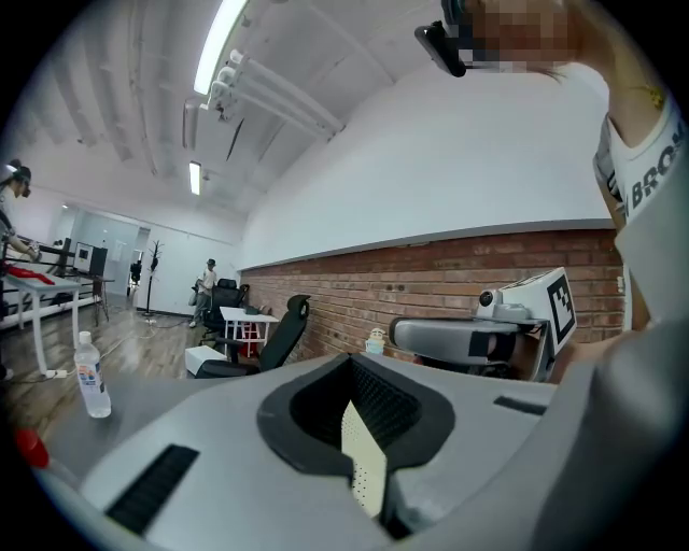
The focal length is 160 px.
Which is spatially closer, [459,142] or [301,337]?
[459,142]

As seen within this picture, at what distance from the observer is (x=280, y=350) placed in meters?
0.986

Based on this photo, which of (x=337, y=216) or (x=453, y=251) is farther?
(x=337, y=216)

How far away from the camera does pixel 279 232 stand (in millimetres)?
1931

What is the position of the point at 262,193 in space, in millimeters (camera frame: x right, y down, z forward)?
(-1887, -1828, 3243)

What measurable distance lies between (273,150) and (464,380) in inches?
121.25

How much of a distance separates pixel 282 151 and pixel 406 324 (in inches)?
116.88

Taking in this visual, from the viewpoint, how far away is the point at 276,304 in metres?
1.955

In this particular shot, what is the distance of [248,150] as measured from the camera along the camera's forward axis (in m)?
2.079

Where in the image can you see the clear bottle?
(93, 375)

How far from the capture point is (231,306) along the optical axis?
8.724 ft

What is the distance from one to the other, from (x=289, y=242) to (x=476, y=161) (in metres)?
1.644

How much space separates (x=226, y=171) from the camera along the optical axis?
2542 millimetres

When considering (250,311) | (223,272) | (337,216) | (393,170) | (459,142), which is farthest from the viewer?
(223,272)

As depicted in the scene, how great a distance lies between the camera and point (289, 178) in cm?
221.0

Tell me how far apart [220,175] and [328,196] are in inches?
118.37

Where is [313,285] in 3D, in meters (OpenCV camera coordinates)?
(-0.281, 0.109, 1.430)

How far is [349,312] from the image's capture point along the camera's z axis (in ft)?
3.550
